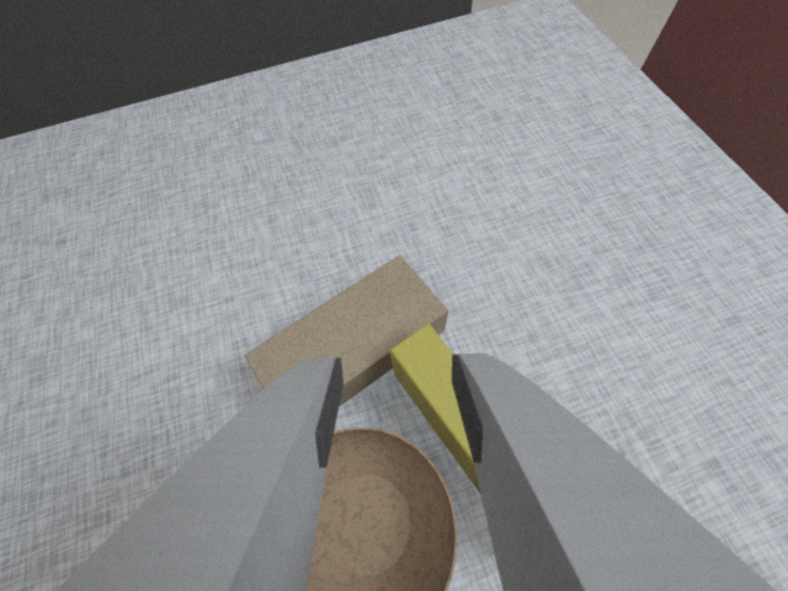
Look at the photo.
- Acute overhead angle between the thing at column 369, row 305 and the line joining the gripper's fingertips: 34°
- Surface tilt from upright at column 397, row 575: 47°
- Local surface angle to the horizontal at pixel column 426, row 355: 0°
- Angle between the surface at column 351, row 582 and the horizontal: 41°
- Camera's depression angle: 64°
